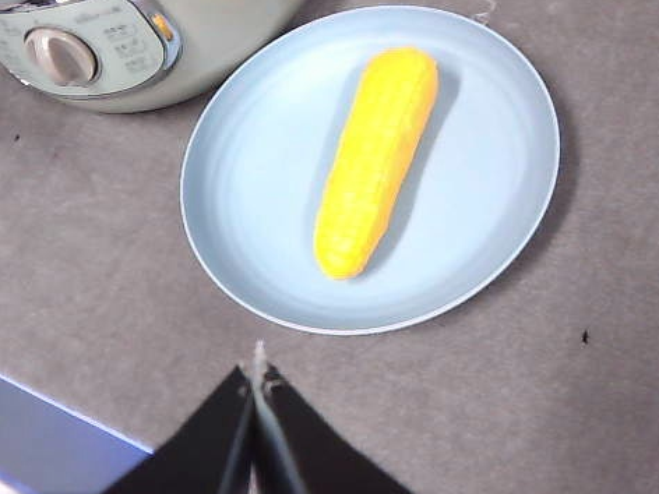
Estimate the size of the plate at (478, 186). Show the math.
True size ~ 19.9 cm
Edge pixels: (189, 236), (552, 104)
Apparent size = sqrt((552 - 189)**2 + (236 - 104)**2) = 386 px
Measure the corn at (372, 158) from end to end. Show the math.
True size ~ 13.1 cm
Edge pixels: (331, 276), (412, 47)
Apparent size = sqrt((412 - 331)**2 + (276 - 47)**2) = 243 px
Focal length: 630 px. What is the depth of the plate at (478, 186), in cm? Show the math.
Depth = focal length * true size / apparent size = 630 * 19.9 / 386 = 32.5 cm
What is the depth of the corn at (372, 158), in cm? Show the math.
Depth = focal length * true size / apparent size = 630 * 13.1 / 243 = 34.0 cm
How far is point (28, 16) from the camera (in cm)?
33.2
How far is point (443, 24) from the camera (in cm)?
35.7
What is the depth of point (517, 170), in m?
0.324
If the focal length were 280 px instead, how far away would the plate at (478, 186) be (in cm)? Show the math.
Depth = focal length * true size / apparent size = 280 * 19.9 / 386 = 14.4 cm
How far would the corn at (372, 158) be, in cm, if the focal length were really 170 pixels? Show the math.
Depth = focal length * true size / apparent size = 170 * 13.1 / 243 = 9.2 cm
